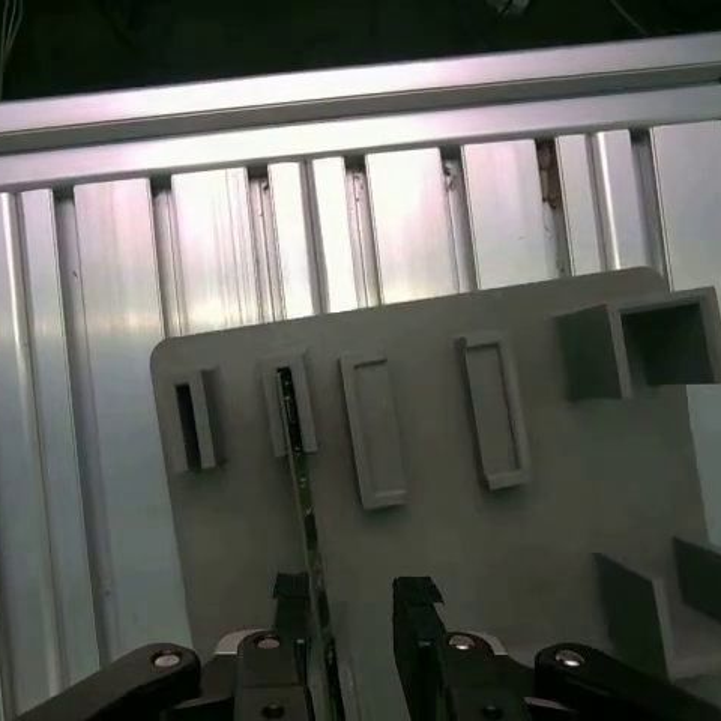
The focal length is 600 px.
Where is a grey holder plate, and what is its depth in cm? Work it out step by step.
Pixel: (460, 469)
Endpoints: (179, 545), (694, 467)
Apparent size = √((694 - 179)² + (545 - 467)²) = 521 px
Actual size ≈ 20.5 cm
Distance from the camera = focal length · actual size / apparent size = 600 · 20.5 / 521 = 23.6 cm
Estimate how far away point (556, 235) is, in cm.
24.9
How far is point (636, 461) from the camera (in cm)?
23.3
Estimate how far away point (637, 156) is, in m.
0.248
